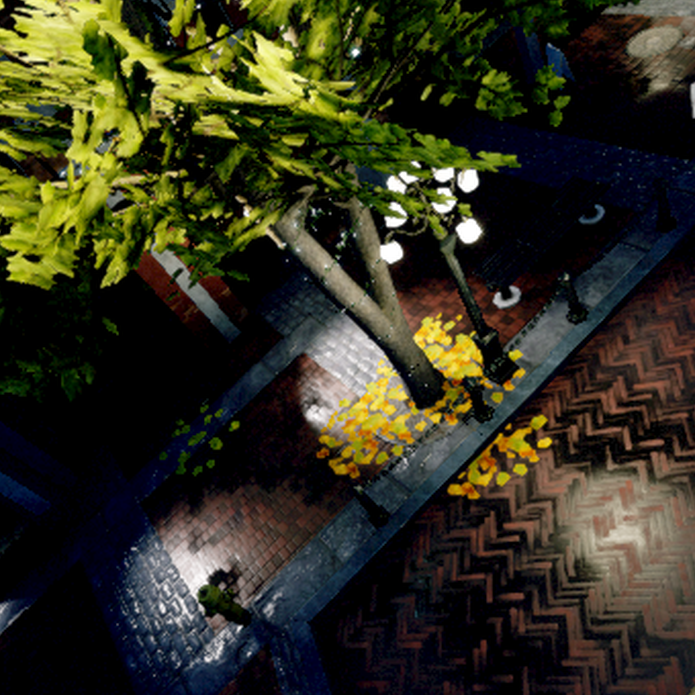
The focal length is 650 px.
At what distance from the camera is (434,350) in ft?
33.3

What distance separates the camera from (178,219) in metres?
4.01

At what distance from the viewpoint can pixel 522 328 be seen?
9.71m

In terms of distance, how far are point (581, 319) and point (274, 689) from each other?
6310mm

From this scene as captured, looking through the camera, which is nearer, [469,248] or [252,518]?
[252,518]

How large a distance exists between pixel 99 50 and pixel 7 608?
10.6 m

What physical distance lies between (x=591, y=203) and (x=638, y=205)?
3.04 feet

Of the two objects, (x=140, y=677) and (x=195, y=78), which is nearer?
(x=195, y=78)

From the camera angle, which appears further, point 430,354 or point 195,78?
point 430,354

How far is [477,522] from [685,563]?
236 centimetres

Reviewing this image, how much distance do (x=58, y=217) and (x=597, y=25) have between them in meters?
14.5

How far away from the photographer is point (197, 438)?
11.3 m

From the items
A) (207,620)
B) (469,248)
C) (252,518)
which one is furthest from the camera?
(469,248)

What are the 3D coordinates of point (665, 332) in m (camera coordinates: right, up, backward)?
(4.27, 0.20, -8.72)

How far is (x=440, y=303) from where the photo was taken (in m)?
10.8

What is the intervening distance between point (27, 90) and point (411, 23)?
9.34 feet

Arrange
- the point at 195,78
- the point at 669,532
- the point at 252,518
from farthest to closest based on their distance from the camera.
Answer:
the point at 252,518 → the point at 669,532 → the point at 195,78

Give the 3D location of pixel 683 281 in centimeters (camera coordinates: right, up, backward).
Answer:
(471, 93, -912)

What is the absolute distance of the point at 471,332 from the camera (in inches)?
398

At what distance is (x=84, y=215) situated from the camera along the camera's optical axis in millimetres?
3188

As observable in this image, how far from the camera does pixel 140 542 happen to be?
10313 mm

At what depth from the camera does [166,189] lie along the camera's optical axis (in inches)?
163

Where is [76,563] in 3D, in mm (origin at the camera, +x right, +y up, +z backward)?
(-4414, -3525, -10664)
